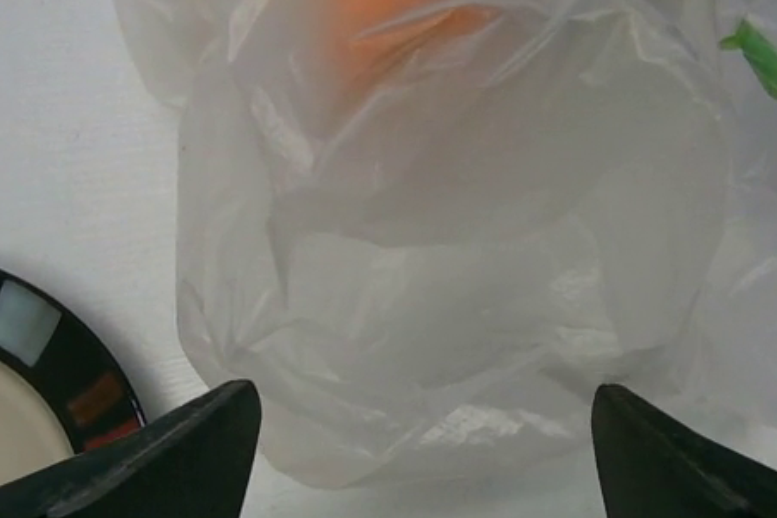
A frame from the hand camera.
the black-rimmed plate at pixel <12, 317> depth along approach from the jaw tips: 84 mm
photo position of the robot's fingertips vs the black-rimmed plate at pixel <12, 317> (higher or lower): lower
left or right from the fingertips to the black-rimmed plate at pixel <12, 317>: left
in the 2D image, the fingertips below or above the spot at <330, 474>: above
